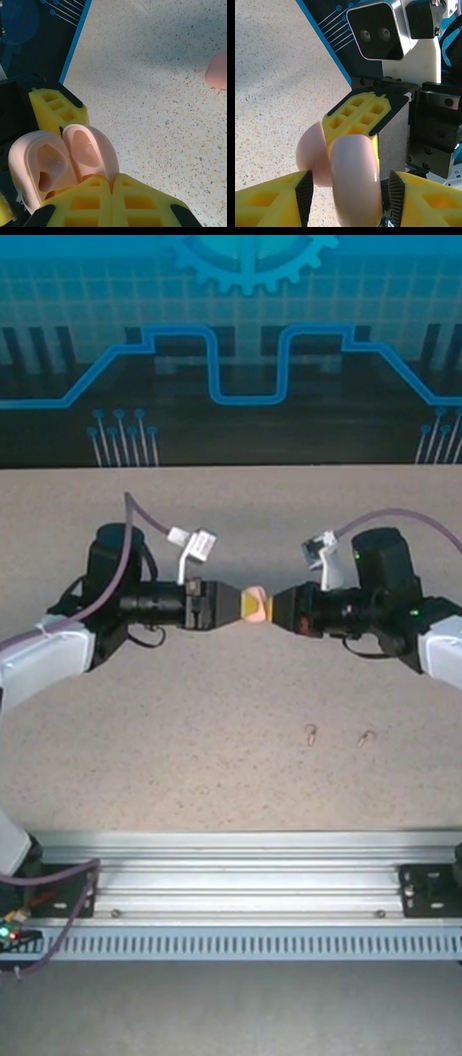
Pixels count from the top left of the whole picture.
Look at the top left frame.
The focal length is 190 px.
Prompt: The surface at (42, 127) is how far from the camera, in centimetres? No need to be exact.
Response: I'd say 13 cm.

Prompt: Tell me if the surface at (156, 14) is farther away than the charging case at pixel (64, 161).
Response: Yes

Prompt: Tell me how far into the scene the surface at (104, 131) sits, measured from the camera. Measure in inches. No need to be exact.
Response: Around 16 in.

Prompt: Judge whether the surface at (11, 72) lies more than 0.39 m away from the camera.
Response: Yes

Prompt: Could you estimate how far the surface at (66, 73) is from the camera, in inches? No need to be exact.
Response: Close to 26 in.

